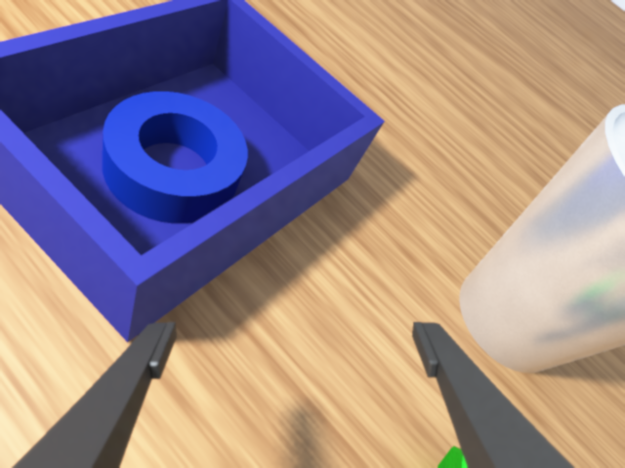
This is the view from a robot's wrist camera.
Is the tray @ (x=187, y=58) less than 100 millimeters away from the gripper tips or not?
No.
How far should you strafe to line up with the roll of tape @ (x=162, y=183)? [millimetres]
Should be 51 millimeters left.
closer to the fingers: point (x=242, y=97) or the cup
Go with the cup.
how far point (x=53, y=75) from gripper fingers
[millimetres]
Roughly 149 millimeters.
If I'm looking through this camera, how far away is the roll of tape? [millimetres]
Depth: 191 millimeters.
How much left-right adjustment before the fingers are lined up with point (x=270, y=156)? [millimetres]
13 millimeters left, roughly.
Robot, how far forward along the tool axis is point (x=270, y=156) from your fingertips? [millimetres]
142 millimeters more.
